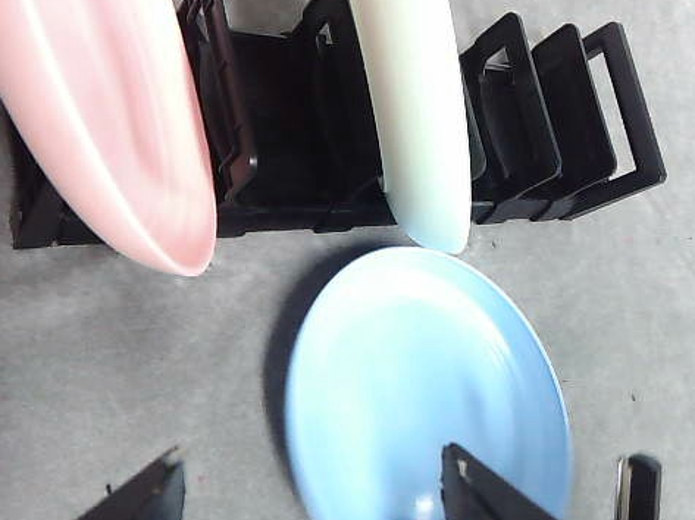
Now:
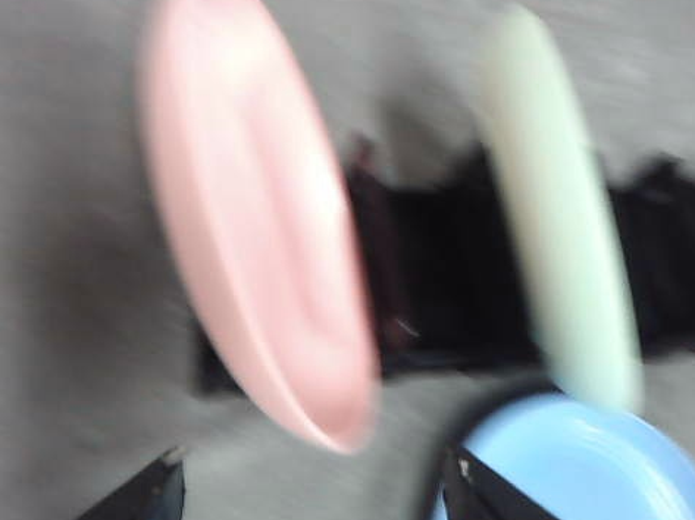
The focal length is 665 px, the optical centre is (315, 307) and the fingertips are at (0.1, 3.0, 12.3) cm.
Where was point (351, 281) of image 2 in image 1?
[191, 121]
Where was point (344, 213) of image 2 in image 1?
[180, 52]
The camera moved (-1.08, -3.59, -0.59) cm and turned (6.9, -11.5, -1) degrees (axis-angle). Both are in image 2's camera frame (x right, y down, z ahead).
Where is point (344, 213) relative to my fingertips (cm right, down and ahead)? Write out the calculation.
Same point in image 1: (180, 52)
Lens distortion: small
With the camera's turn undone = (180, 52) rotated by (-6.9, 11.5, 1) degrees = (321, 143)
Disparity in y = 143 - 213 = -70 px
Pixels from centre = 143 - 307 = -164 px
Depth = (focal length · move down - pixels from centre · move ahead) / disparity = (665 · (-3.59) - (-164) · (-0.59)) / (-70) = (-2387.35 - 96.76) / (-70) = -2484.11 / (-70) = 35.5 cm
Right of the camera = (x - centre x) · depth / focal length = (344 - 315) · 35.5 / 665 = 1.5 cm
Down from the camera = (y - centre y) · depth / focal length = (213 - 307) · 35.5 / 665 = -5.0 cm
Offset = (right, down, depth) - fingertips = (1.5, -5.0, 35.5) - (0.1, 3.0, 12.3) = (1.4, -8.0, 23.2) cm
Between the fingers? no
